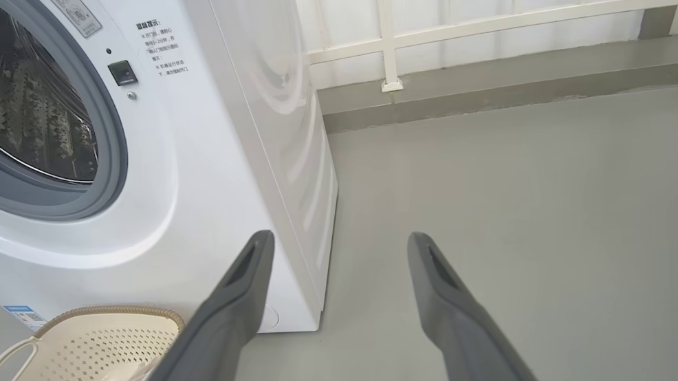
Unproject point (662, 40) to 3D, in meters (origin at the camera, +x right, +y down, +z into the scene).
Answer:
(1.012, -0.469, 1.031)

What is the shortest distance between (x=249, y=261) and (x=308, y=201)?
1.555 feet

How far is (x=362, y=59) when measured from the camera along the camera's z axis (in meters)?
1.150

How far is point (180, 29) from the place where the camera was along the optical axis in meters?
0.275

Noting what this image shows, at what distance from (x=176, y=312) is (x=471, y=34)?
3.493 feet

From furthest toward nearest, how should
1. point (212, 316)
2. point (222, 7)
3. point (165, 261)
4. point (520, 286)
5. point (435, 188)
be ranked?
point (435, 188), point (520, 286), point (165, 261), point (222, 7), point (212, 316)

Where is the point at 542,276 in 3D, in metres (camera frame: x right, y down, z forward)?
(0.333, 0.141, 0.563)

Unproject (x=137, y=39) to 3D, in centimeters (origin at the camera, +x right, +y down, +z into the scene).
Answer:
(-17.2, -12.9, 28.1)

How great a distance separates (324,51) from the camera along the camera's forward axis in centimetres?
107.0

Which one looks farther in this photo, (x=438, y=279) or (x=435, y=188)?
(x=435, y=188)

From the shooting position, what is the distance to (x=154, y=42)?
282mm

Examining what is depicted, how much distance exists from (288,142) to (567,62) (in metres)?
1.001

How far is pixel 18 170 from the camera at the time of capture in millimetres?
472

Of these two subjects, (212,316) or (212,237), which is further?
(212,237)

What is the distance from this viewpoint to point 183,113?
32.1cm

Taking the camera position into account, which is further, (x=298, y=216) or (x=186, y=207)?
(x=298, y=216)

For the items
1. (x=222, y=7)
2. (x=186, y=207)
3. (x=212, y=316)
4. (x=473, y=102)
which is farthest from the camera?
(x=473, y=102)

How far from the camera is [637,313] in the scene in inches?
18.99

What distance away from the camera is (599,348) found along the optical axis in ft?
1.503

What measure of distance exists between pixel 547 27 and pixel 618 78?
11.04 inches

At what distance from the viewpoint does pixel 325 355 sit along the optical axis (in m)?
0.531

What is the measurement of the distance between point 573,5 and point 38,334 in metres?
1.438

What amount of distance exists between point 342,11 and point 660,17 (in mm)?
965
